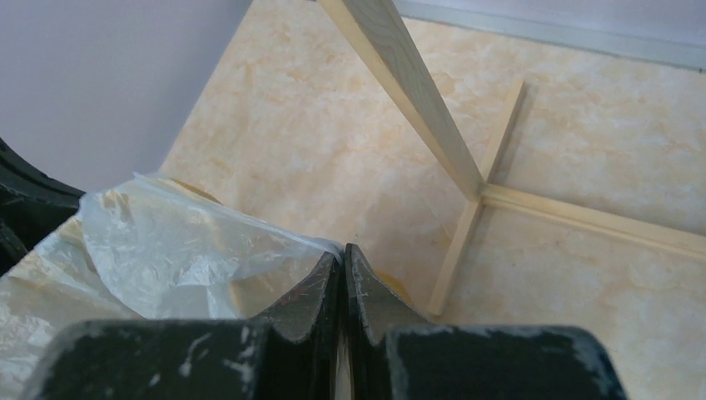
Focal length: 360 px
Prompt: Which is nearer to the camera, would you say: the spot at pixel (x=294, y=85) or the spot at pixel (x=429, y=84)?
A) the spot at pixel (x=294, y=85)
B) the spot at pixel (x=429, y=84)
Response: B

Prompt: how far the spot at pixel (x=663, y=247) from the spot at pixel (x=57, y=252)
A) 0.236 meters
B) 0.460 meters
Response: B

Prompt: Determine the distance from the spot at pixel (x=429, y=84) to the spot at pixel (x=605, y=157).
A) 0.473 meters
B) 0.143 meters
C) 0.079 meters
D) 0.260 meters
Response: D

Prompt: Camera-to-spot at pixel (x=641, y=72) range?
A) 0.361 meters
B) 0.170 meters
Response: A

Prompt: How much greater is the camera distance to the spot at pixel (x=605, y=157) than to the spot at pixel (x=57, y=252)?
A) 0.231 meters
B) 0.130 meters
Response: B

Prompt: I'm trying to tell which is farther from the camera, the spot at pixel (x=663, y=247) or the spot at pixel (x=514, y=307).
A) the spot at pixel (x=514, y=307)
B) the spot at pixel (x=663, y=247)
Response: A

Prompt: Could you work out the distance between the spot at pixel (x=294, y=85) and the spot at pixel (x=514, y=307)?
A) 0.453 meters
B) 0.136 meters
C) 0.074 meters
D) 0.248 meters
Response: A

